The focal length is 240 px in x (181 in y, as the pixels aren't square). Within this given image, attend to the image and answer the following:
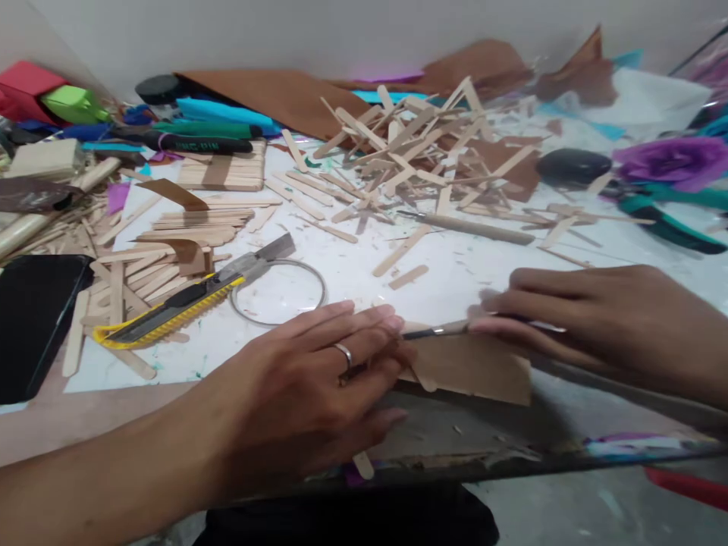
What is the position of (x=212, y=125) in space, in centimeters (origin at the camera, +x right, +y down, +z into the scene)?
(-18.1, -23.4, 26.9)

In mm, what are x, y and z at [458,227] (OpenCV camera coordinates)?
(88, -58, 251)

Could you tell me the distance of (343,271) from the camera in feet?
0.733

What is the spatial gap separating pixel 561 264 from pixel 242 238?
0.989 feet

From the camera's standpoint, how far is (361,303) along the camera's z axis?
0.211m

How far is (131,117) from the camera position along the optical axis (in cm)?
29.5

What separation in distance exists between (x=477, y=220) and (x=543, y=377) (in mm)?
190

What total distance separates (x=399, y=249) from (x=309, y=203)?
11.7 centimetres

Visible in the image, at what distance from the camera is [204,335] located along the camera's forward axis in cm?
18.3

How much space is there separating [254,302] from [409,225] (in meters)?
0.181

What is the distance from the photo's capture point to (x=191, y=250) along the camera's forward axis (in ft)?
0.651

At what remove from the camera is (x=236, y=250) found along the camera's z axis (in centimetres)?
22.3

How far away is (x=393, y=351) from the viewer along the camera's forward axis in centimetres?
17.2

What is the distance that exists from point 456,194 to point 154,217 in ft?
1.063

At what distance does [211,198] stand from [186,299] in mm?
156

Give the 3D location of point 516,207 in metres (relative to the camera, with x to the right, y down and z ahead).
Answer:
(0.157, -0.092, 0.283)

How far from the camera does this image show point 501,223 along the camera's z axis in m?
0.267

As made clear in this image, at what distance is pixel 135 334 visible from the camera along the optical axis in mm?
166
